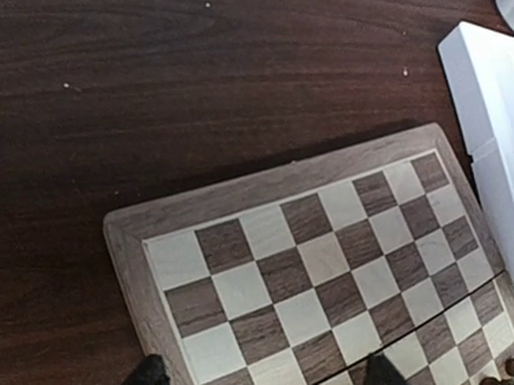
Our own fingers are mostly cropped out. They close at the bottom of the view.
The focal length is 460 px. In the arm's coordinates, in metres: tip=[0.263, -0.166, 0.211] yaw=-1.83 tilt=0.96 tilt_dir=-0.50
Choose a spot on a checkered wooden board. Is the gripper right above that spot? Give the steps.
Checkered wooden board: at (459, 348)
Where the gripper would land: (164, 367)
Error right in the picture: about 0.212 m
Error up in the picture: about 0.009 m
Picture right, in the arm's axes = (cos(yaw), sin(yaw)) = (cos(-1.83), sin(-1.83)) = (-0.256, -0.967)
Picture up, in the arm's axes = (-sin(yaw), cos(yaw)) = (0.967, -0.256)
Move = error right * picture right + error up * picture up = 0.212 * (-0.256, -0.967) + 0.009 * (0.967, -0.256) = (-0.046, -0.207) m
New position = tip + move = (0.263, -0.166) + (-0.046, -0.207) = (0.217, -0.373) m
Length of the move = sqrt((-0.046)^2 + (-0.207)^2) = 0.212 m
Lined up (within 0.02 m)? 0.212 >= 0.02, so no
